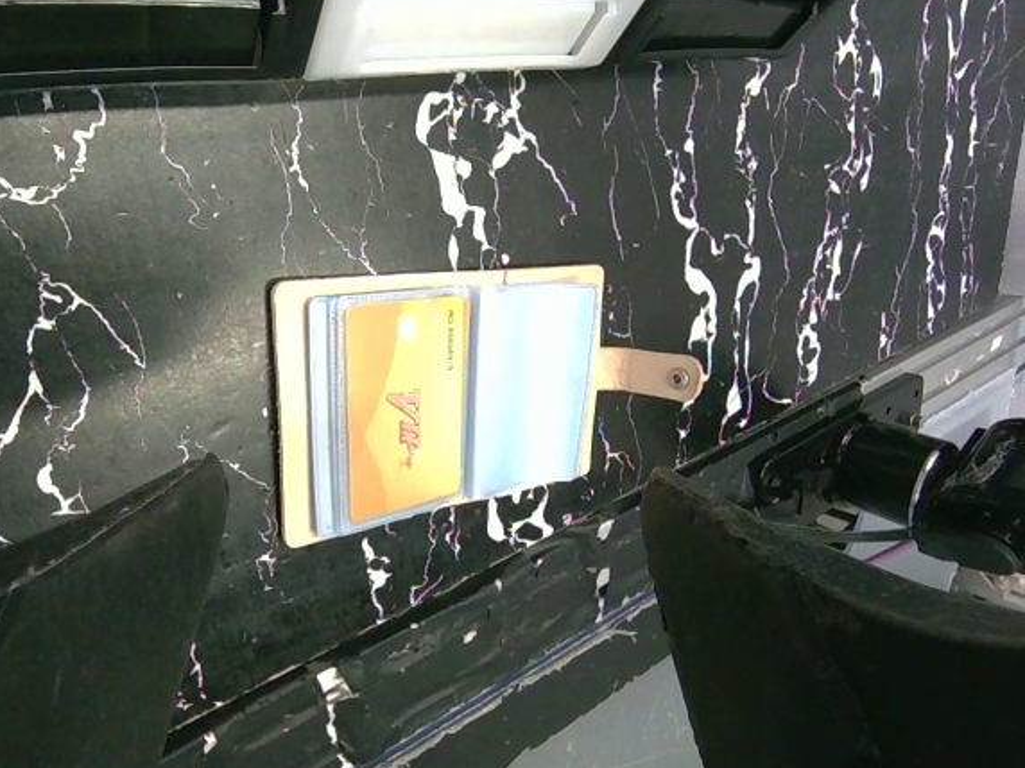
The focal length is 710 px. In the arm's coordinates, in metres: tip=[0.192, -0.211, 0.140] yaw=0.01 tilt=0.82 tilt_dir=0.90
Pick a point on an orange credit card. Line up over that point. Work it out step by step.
Orange credit card: pixel (405, 346)
Spot straight below the gripper: (239, 359)
Error right in the picture ≈ 0.061 m
Error up in the picture ≈ -0.001 m
Picture right, in the arm's axes = (cos(yaw), sin(yaw)) = (cos(0.01), sin(0.01)) = (1.000, 0.010)
Picture up, in the arm's axes = (-sin(yaw), cos(yaw)) = (-0.010, 1.000)
Move = error right * picture right + error up * picture up = 0.061 * (1.000, 0.010) + (-0.001) * (-0.010, 1.000) = (0.061, 0.000) m
Goal = tip + move = (0.192, -0.211) + (0.061, 0.000) = (0.253, -0.211) m
Distance to move = sqrt(0.061^2 + 0.000^2) = 0.061 m
Lined up before moving (within 0.02 m)? 0.061 >= 0.02, so no
